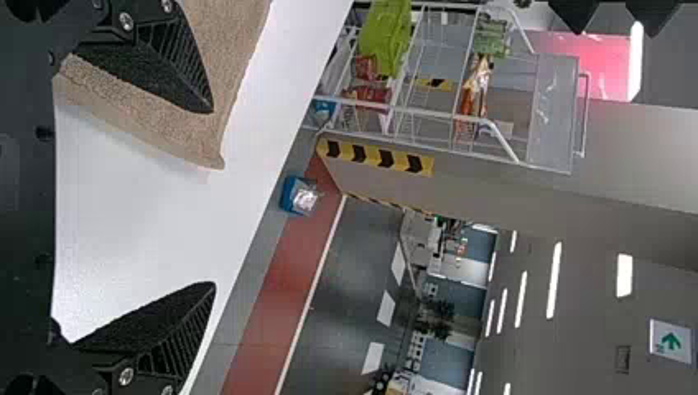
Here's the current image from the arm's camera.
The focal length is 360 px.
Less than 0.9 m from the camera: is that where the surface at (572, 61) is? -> Nope
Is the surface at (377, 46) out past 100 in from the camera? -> Nope
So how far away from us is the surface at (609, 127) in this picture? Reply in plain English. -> The z-distance from the camera to the surface at (609, 127) is 2113 mm.
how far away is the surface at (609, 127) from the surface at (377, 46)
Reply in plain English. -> The actual distance between the surface at (377, 46) and the surface at (609, 127) is close to 1493 mm.
